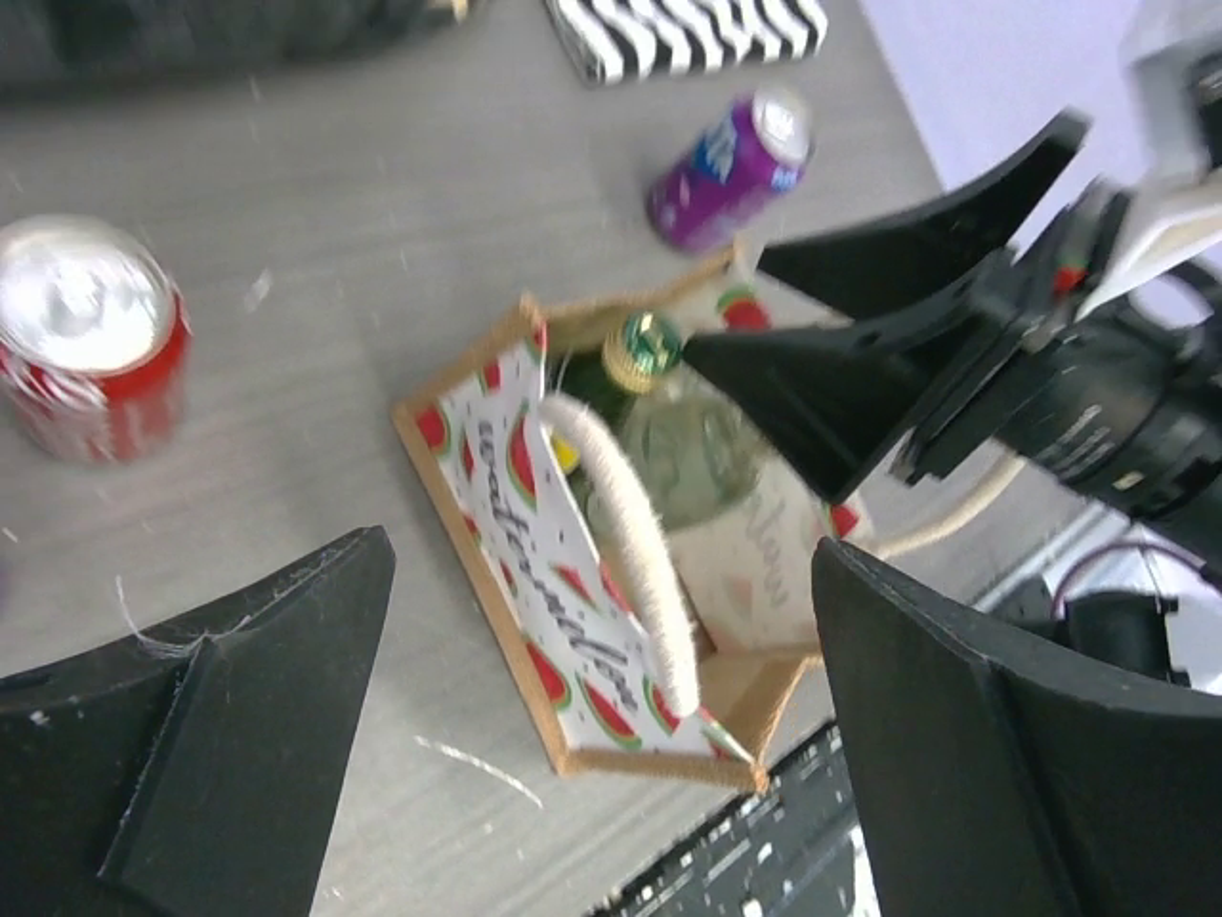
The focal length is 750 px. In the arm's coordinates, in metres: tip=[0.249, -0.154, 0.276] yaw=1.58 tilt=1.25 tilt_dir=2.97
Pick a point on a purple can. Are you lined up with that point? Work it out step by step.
Purple can: at (749, 161)
Spot straight below the gripper: (347, 640)
Error right in the image ≈ 0.188 m
Error up in the image ≈ 0.290 m
Image right, in the arm's axes = (cos(yaw), sin(yaw)) = (cos(1.58), sin(1.58)) = (-0.009, 1.000)
Image up, in the arm's axes = (-sin(yaw), cos(yaw)) = (-1.000, -0.009)
Move = error right × image right + error up × image up = 0.188 × (-0.009, 1.000) + 0.290 × (-1.000, -0.009) = (-0.292, 0.185) m
Goal = tip + move = (0.249, -0.154) + (-0.292, 0.185) = (-0.043, 0.031) m
Length of the move = √((-0.292)² + 0.185²) = 0.346 m
Lined up (within 0.02 m)? 0.346 ≥ 0.02, so no
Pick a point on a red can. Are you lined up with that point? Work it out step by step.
Red can: at (96, 333)
Spot straight below the gripper: (347, 640)
Error right in the image ≈ -0.113 m
Error up in the image ≈ 0.088 m
Image right, in the arm's axes = (cos(yaw), sin(yaw)) = (cos(1.58), sin(1.58)) = (-0.009, 1.000)
Image up, in the arm's axes = (-sin(yaw), cos(yaw)) = (-1.000, -0.009)
Move = error right × image right + error up × image up = -0.113 × (-0.009, 1.000) + 0.088 × (-1.000, -0.009) = (-0.087, -0.114) m
Goal = tip + move = (0.249, -0.154) + (-0.087, -0.114) = (0.162, -0.268) m
Length of the move = √((-0.087)² + (-0.114)²) = 0.143 m
Lined up (within 0.02 m)? 0.143 ≥ 0.02, so no
